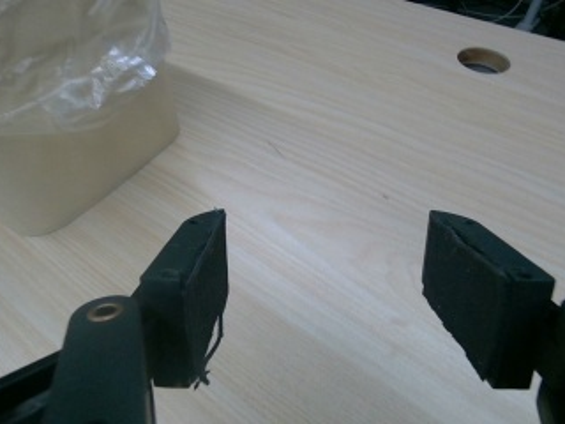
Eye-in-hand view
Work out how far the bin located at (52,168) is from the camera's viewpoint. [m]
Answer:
The camera is 0.22 m from the bin located at (52,168).
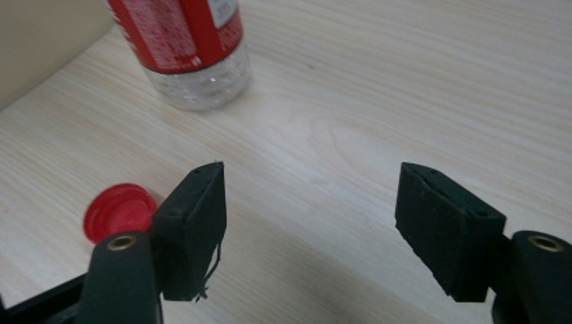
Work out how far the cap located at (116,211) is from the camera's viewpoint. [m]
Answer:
The camera is 0.15 m from the cap located at (116,211).
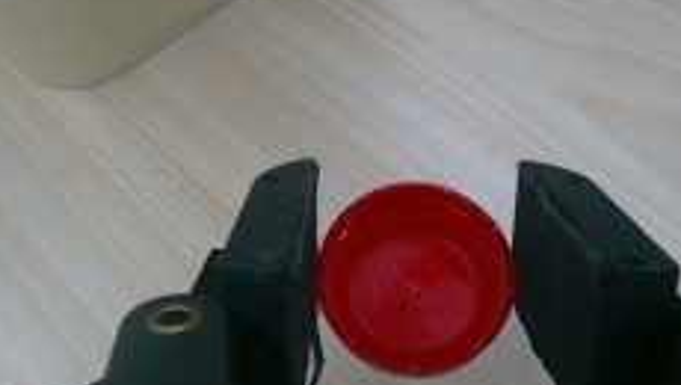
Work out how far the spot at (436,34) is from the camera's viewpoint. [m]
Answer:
The camera is 0.19 m from the spot at (436,34).
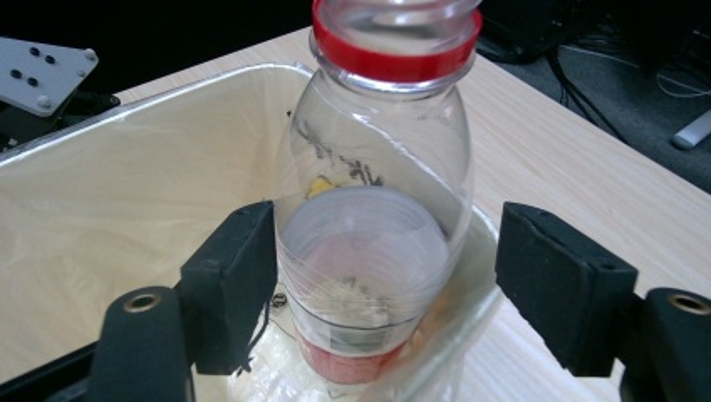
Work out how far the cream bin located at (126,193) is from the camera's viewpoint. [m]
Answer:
The camera is 0.18 m from the cream bin located at (126,193).
